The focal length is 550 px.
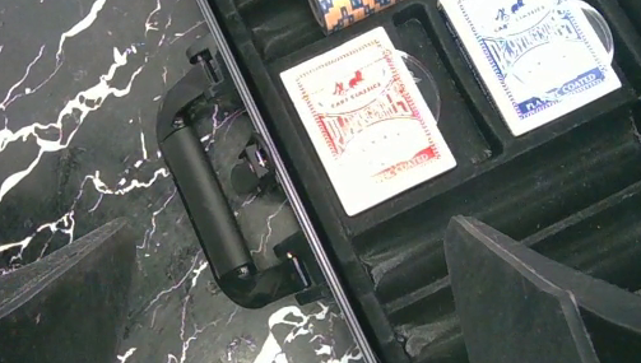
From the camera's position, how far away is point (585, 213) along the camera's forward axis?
295 mm

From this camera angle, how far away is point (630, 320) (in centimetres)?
7.8

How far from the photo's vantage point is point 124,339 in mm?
325

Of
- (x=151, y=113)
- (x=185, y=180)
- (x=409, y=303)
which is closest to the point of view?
(x=409, y=303)

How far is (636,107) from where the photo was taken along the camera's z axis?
308 mm

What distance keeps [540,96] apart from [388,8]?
0.099m

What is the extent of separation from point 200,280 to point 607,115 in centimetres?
24.8

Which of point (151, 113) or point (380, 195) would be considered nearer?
point (380, 195)

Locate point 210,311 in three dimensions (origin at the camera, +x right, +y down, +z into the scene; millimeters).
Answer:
(-64, 76, 325)

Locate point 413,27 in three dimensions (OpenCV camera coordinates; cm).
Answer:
(5.6, -9.4, 33.5)

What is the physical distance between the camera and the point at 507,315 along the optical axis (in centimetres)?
10.9

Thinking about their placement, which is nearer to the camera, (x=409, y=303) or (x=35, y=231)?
(x=409, y=303)

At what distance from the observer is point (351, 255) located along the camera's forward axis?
11.22 inches

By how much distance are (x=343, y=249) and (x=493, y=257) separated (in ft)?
0.564

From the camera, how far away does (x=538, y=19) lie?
30.9 cm

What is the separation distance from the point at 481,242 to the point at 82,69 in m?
0.310

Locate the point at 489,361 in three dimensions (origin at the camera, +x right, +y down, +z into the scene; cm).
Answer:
(3.6, 3.8, 12.0)

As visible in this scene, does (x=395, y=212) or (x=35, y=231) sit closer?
(x=395, y=212)

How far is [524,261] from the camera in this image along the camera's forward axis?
108 mm

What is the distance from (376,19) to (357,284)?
15.2 cm

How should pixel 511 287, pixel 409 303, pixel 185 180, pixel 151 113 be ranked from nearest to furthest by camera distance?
pixel 511 287, pixel 409 303, pixel 185 180, pixel 151 113

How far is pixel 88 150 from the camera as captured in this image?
13.51 inches

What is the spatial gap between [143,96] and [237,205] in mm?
94
